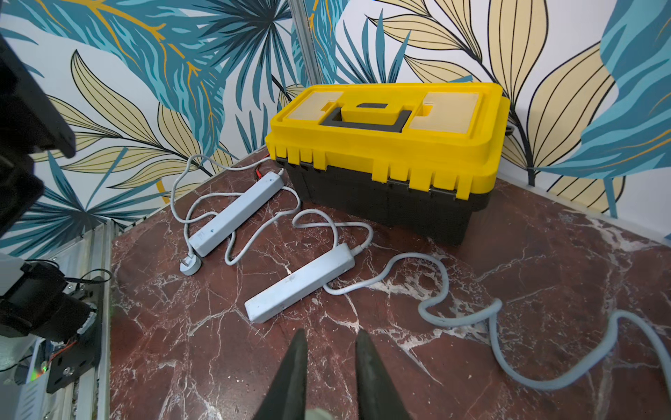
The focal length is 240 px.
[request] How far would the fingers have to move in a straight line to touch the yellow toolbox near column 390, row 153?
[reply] approximately 25.3 cm
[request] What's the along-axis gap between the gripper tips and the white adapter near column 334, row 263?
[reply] approximately 21.6 cm
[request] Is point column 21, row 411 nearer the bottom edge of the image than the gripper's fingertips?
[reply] yes
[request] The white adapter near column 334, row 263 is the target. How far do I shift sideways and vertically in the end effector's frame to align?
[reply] right by 0.4 cm / down by 13.9 cm
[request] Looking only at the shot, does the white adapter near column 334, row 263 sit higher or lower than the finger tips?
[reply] higher
